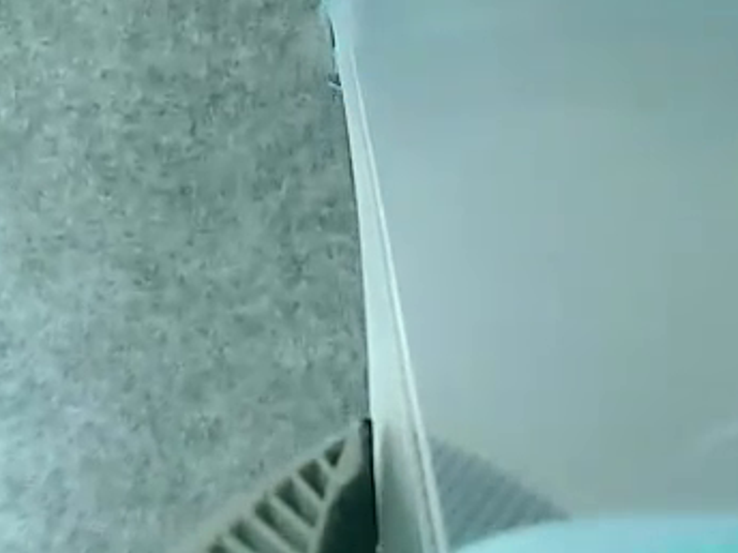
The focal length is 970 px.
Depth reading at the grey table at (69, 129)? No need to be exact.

about 24cm

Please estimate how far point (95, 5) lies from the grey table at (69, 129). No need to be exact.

about 3cm

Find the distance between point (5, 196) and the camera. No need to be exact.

about 24cm

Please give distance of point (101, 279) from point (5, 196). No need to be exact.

about 3cm

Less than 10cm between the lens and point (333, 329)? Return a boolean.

false

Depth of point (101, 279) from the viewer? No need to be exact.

about 23cm

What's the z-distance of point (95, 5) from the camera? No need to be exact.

about 24cm

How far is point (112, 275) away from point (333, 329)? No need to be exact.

about 5cm

